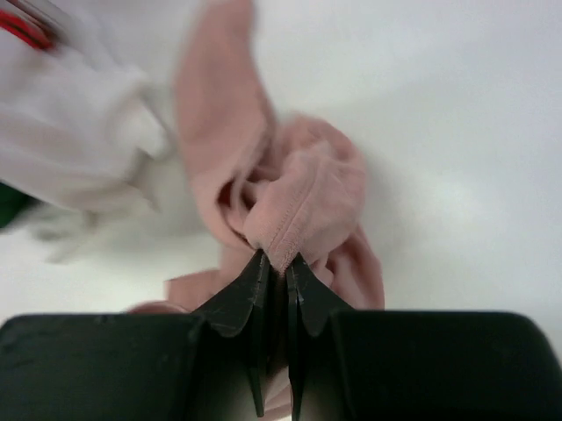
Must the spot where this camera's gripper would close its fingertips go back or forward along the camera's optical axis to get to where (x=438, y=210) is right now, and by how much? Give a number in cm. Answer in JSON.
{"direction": "forward", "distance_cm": 16.8}

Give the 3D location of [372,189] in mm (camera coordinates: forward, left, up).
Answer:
(331, -91, 18)

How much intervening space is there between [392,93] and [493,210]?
14.4 cm

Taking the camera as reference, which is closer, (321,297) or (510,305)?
(321,297)

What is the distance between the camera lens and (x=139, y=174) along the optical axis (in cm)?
38.1

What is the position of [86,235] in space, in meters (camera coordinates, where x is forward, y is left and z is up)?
(0.368, 0.205, -0.028)

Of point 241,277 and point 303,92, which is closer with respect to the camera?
point 241,277

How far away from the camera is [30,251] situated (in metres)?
0.408

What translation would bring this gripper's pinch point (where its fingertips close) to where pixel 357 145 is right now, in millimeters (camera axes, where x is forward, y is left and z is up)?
(190, -78, 83)

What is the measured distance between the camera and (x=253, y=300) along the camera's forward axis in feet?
0.289

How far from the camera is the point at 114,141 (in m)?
0.334

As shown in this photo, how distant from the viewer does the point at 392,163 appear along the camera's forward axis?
1.083 ft

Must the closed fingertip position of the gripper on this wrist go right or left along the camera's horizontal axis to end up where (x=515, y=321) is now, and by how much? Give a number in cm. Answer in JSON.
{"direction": "right", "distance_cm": 2.3}

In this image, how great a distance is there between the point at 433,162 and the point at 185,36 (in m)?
0.304

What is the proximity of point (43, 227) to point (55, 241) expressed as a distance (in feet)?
0.077

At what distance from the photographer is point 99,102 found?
340 mm

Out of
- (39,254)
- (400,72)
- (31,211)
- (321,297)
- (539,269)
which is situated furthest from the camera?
(39,254)

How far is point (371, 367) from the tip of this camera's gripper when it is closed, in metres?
0.116

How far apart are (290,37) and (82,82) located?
0.217 meters

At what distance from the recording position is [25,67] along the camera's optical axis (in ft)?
0.950

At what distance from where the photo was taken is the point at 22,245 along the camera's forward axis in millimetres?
411

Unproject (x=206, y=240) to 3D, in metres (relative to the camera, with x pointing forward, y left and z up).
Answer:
(0.361, 0.074, -0.033)

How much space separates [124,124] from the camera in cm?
34.8

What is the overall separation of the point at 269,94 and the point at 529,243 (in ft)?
0.927

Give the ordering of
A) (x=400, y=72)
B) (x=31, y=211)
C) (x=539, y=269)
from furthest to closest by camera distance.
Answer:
1. (x=31, y=211)
2. (x=400, y=72)
3. (x=539, y=269)

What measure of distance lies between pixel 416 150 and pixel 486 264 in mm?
120
